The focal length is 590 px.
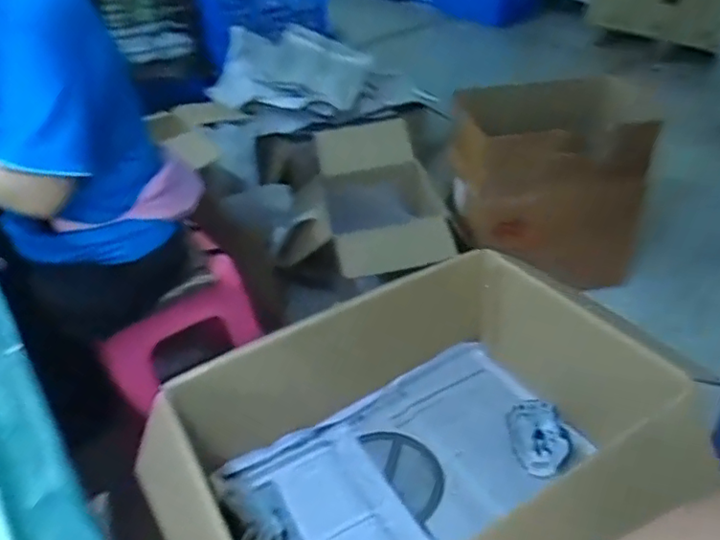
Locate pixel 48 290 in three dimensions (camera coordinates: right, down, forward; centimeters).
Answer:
(-53.3, 3.5, 101.7)

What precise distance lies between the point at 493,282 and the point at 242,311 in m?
0.571

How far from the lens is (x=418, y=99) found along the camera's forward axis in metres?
2.222

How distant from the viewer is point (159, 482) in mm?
663

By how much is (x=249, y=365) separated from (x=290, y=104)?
1.308m

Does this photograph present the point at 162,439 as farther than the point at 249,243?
No

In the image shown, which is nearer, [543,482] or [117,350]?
[543,482]

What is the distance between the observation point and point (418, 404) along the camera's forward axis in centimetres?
91.0

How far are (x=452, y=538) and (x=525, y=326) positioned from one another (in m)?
0.319

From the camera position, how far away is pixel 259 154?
6.500 ft

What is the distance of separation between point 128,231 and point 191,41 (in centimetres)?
153.7

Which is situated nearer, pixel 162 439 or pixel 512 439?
pixel 162 439

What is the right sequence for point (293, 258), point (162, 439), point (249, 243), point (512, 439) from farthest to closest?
point (249, 243)
point (293, 258)
point (512, 439)
point (162, 439)

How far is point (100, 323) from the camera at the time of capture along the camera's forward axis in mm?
1082

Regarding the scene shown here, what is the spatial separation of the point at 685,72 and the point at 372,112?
133.2cm

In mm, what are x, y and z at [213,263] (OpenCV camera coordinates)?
(-293, -12, 1184)

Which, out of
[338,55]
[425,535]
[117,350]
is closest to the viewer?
[425,535]

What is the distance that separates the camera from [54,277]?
39.96 inches

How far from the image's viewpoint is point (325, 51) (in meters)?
2.207

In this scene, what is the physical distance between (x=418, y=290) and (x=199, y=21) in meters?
1.788

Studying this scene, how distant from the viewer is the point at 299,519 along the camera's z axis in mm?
776

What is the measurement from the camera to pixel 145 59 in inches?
96.69

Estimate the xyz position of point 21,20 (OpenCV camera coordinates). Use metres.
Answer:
(-0.471, -0.347, 0.827)
